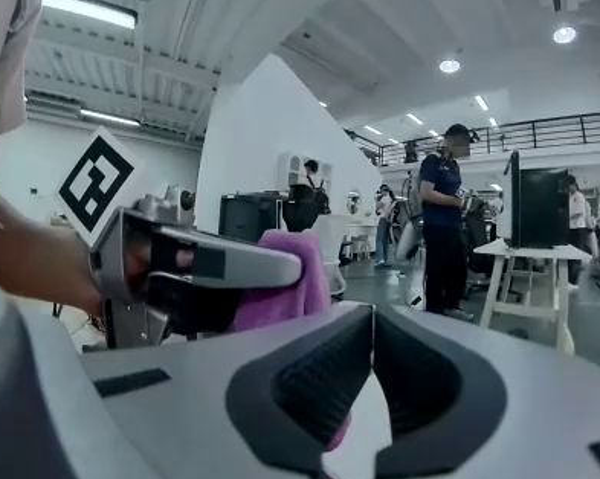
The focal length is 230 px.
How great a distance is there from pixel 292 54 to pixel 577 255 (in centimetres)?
760.7

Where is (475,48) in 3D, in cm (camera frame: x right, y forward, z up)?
(420.4, 341.8, 489.9)

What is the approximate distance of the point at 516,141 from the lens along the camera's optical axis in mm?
3640

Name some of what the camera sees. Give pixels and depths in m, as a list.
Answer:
- cloth [312, 276]: 0.194 m

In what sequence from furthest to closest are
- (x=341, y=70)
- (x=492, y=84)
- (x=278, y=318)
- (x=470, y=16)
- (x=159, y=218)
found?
1. (x=341, y=70)
2. (x=492, y=84)
3. (x=470, y=16)
4. (x=278, y=318)
5. (x=159, y=218)

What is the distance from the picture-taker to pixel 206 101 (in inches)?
134.93

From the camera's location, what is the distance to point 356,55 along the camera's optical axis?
519.1 cm

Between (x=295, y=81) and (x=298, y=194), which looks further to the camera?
(x=295, y=81)

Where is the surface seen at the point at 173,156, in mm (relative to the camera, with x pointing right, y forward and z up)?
(-2901, 4929, 1701)

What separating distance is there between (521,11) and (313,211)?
593.7 centimetres

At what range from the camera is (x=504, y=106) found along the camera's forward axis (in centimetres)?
365.6

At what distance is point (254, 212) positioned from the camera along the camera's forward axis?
2.391 meters

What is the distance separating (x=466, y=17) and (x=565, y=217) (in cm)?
552.0

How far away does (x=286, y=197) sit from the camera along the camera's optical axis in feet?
8.381

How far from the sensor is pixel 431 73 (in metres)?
4.819

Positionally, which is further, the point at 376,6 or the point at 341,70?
the point at 341,70

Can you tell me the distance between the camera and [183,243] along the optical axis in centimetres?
16.9

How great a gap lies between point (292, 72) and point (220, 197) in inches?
106.30
